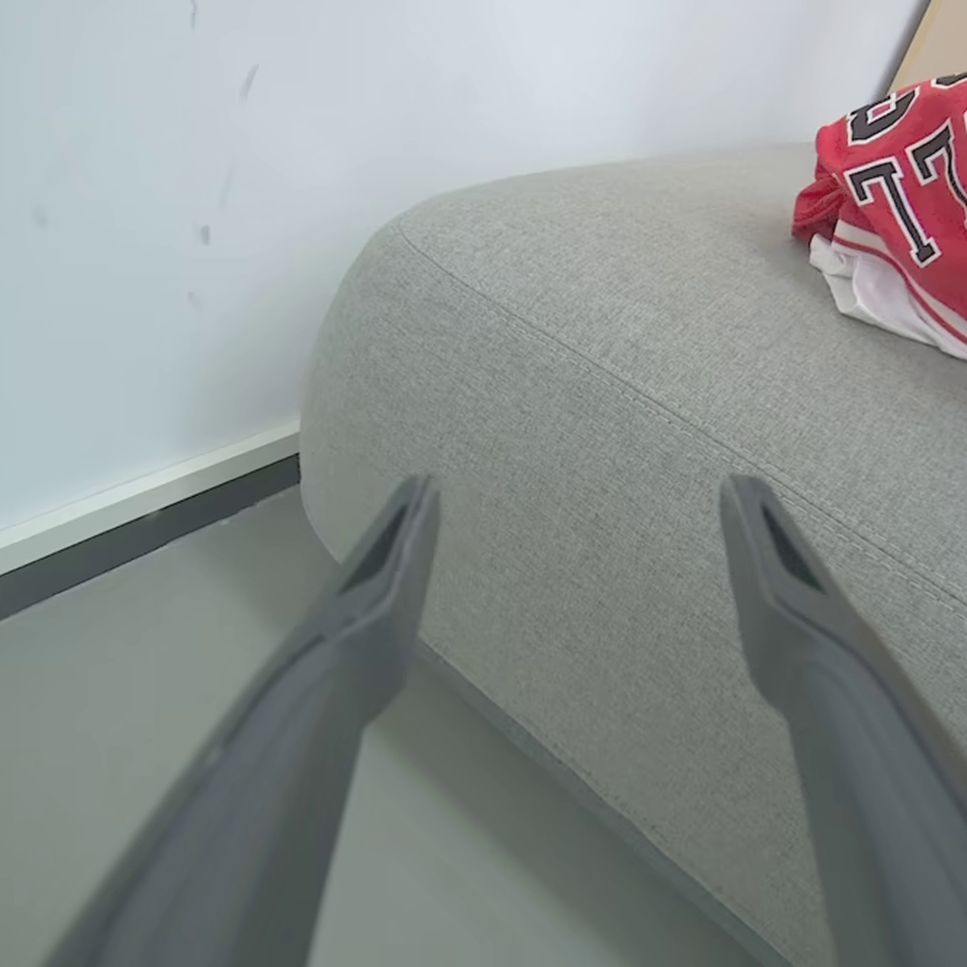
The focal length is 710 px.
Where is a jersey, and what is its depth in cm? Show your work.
Location: (951, 259)
Endpoints: (934, 78), (954, 355)
Size in pixels = √((954 − 934)² + (355 − 78)²) = 278 px
Physical size ≈ 13.8 cm
Distance from the camera = focal length × physical size ÷ size in pixels = 710 × 13.8 ÷ 278 = 35.2 cm
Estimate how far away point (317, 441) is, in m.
0.415
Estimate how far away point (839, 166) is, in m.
0.369
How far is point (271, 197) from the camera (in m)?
0.468
